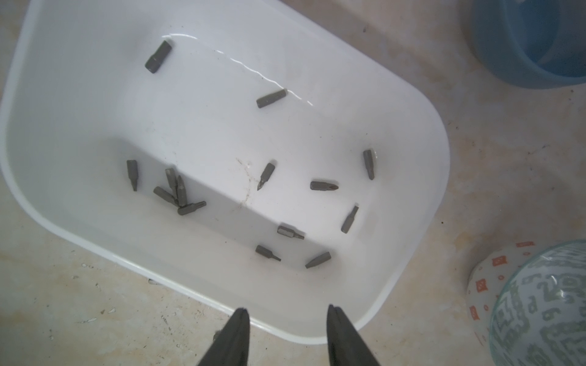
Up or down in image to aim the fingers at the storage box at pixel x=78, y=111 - Up
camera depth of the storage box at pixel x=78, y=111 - 0.149 m
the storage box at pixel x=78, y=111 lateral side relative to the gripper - Left
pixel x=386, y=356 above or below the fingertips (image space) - Below
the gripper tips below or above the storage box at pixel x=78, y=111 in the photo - Below
